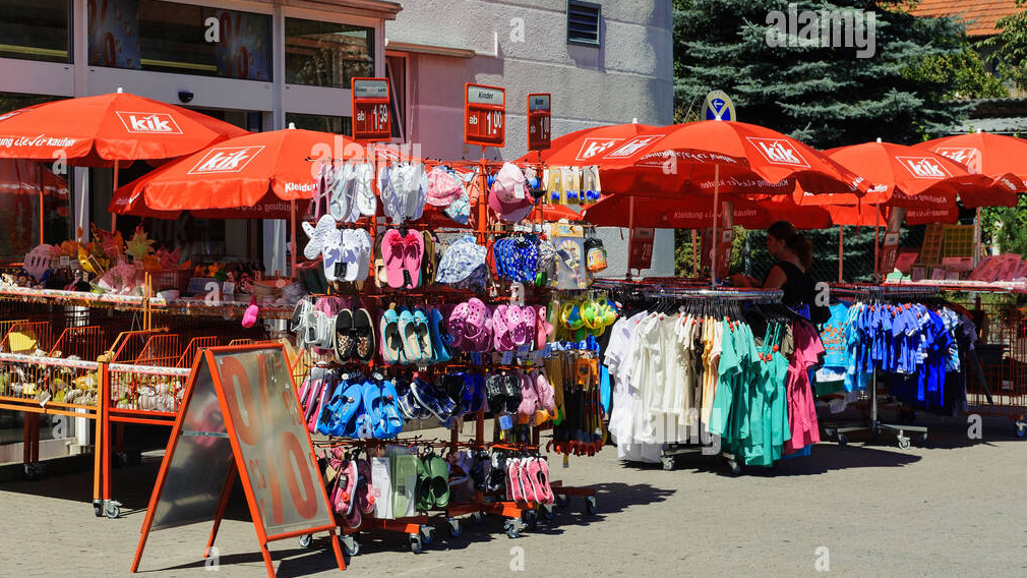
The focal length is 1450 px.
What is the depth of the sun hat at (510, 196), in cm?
921.1
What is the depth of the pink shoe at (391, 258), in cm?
870.3
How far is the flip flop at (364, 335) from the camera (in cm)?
859.4
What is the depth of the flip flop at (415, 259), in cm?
876.6
